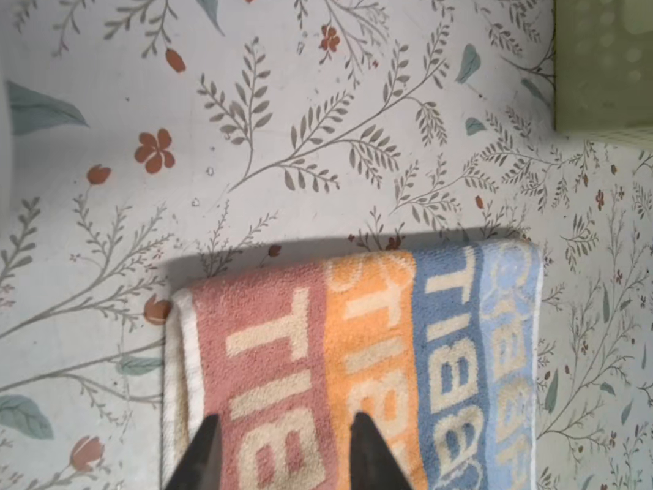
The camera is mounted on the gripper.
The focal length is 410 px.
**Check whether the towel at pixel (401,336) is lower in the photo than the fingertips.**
no

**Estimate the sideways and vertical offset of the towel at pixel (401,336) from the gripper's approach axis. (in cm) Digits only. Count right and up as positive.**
(6.7, -7.8)

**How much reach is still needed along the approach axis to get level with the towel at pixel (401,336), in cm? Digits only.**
11.3

